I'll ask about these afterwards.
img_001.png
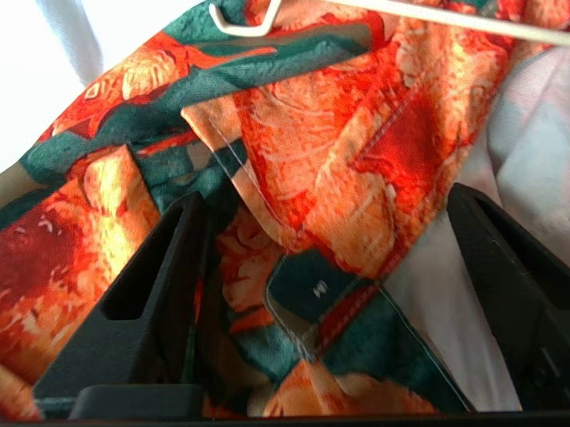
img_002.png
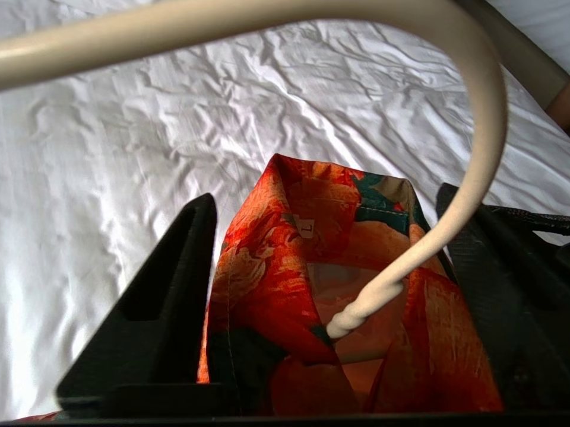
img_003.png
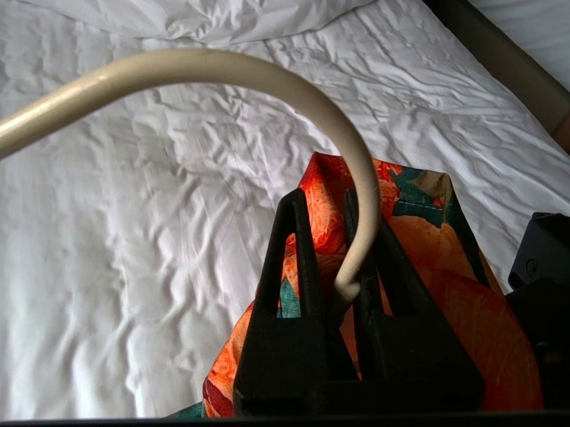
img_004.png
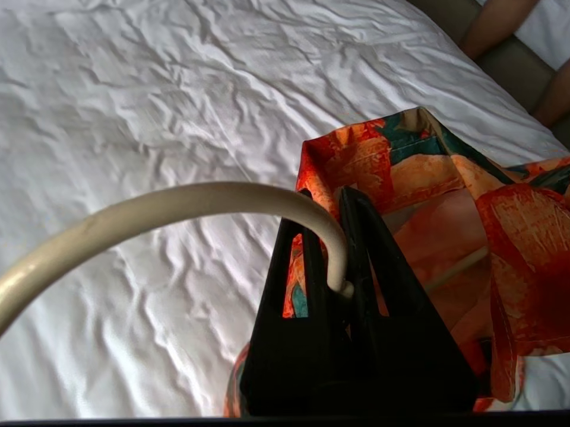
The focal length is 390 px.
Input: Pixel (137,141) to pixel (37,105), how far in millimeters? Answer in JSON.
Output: {"result_mm": 186}
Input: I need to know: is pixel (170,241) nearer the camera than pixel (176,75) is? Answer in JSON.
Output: {"result": true}
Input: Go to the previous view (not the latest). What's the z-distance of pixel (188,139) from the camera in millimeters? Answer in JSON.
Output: {"result_mm": 657}
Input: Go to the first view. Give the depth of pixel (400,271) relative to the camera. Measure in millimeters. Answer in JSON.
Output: {"result_mm": 128}
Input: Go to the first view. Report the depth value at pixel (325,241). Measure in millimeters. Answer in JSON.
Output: {"result_mm": 127}
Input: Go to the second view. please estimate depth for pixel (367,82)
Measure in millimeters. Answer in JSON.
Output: {"result_mm": 734}
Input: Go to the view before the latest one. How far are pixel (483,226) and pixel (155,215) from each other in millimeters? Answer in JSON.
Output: {"result_mm": 496}
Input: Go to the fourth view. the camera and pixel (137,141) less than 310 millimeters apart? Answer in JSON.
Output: {"result": false}
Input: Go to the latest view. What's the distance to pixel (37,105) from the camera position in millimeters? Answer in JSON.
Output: {"result_mm": 661}
